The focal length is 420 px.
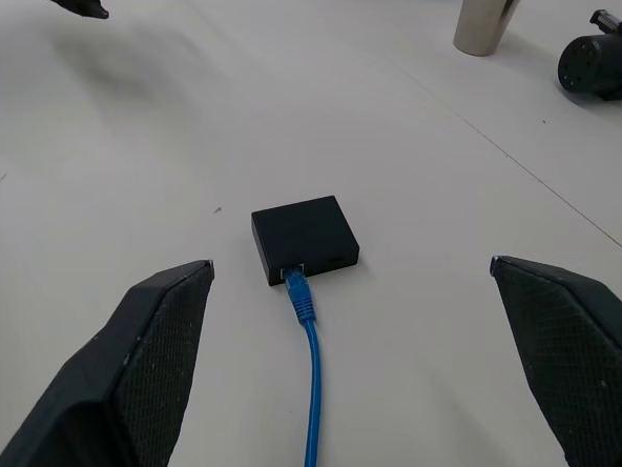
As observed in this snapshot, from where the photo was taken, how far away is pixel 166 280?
8.3cm

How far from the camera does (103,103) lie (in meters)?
0.335

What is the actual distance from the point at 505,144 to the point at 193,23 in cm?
33.1

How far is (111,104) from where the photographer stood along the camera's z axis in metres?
0.335

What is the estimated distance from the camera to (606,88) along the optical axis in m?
0.378

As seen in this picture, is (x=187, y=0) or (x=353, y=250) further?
(x=187, y=0)

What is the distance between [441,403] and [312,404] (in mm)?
60

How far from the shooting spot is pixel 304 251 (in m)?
0.233

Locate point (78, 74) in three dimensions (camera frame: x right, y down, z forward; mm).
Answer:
(-203, -139, 358)

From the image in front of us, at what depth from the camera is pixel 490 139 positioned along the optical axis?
34.7cm

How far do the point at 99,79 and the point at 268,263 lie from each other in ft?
0.829

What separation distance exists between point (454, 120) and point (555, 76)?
15.0 cm

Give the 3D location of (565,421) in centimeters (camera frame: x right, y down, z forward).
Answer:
(4.6, 3.4, 7.3)

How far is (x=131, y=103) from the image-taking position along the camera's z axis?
33.8cm

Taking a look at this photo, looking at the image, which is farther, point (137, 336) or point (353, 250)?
point (353, 250)

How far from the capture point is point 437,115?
364 millimetres

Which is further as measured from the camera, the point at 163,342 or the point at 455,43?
the point at 455,43

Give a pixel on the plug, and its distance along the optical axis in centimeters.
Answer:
[298, 287], 22.3 centimeters
